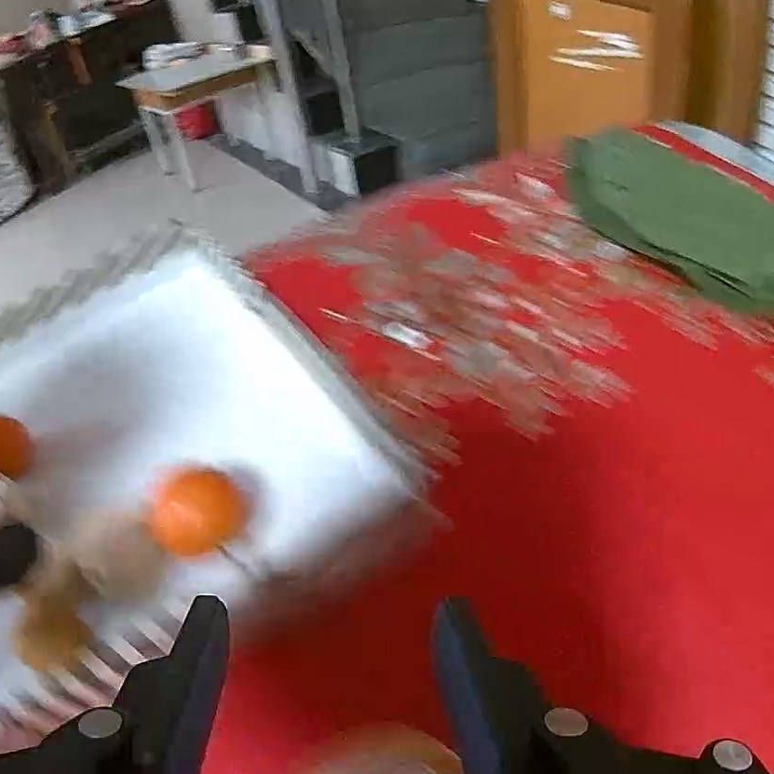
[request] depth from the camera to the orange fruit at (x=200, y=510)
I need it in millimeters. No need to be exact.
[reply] 178 millimetres
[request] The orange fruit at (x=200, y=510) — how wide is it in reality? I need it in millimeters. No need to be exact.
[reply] 32 millimetres
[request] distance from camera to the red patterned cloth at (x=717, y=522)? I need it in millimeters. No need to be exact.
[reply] 172 millimetres
